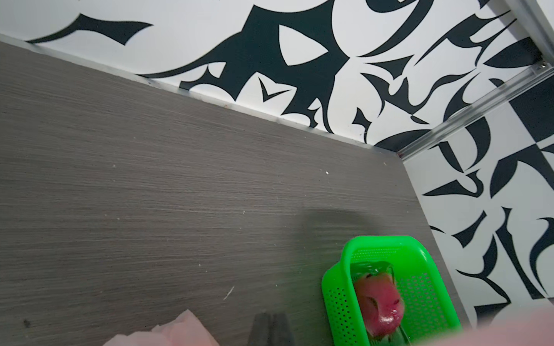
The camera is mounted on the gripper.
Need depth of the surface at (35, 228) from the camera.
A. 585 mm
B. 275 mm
B
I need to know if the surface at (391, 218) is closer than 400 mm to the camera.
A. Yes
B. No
B
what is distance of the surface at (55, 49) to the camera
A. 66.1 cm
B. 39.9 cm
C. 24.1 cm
B
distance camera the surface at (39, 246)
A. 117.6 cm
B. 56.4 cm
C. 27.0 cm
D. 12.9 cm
C
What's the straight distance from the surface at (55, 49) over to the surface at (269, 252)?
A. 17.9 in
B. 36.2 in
A
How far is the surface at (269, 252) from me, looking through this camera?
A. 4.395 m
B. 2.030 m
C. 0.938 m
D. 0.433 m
D
